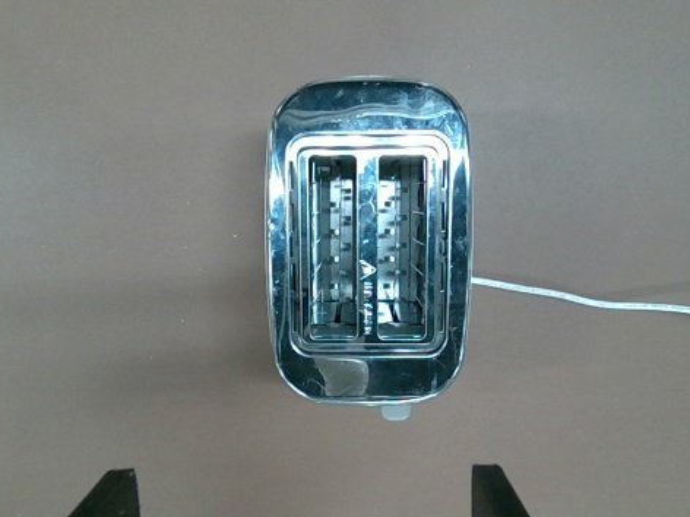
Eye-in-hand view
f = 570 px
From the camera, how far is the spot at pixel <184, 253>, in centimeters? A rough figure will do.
approximately 61 centimeters
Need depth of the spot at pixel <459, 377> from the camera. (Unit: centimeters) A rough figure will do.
approximately 62 centimeters
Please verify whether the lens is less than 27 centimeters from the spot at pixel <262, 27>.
no
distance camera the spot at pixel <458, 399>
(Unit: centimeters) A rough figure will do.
approximately 62 centimeters
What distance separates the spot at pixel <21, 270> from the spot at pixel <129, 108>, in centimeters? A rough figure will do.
approximately 21 centimeters
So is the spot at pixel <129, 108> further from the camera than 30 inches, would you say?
no
